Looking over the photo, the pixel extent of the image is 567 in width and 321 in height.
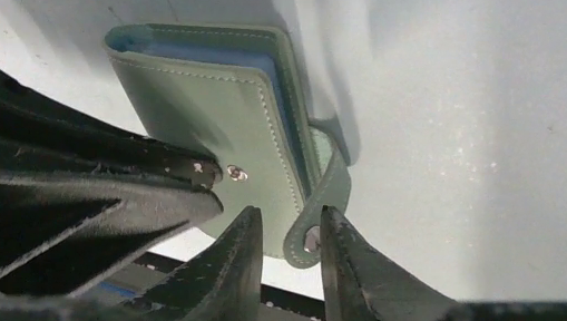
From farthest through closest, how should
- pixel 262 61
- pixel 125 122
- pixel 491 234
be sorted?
pixel 125 122 → pixel 491 234 → pixel 262 61

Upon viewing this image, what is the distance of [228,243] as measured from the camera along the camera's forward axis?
108 mm

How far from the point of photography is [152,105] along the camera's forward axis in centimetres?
18.7

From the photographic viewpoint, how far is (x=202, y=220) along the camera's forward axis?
18.1 cm

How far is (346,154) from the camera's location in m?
0.186

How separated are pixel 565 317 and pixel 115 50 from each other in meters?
0.175

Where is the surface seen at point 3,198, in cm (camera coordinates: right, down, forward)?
(-9.0, 1.2, 15.6)

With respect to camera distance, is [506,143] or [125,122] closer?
[506,143]

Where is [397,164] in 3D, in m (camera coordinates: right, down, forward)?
(0.042, 0.001, 0.177)

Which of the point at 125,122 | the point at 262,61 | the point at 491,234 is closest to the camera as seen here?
the point at 262,61

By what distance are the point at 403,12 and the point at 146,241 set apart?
0.119 metres

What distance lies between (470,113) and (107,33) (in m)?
0.135

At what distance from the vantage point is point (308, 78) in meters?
0.167

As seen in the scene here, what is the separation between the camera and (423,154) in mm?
168

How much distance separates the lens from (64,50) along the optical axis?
21.9cm

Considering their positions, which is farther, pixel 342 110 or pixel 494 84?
pixel 342 110

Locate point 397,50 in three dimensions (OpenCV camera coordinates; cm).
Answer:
(3.4, -3.3, 14.4)

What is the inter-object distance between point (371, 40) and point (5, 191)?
12.5 centimetres

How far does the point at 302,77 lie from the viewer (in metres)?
0.168

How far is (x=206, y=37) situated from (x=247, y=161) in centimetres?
4.8

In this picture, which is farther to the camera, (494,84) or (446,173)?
(446,173)

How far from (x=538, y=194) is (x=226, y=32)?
119 mm

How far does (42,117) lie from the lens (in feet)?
0.548
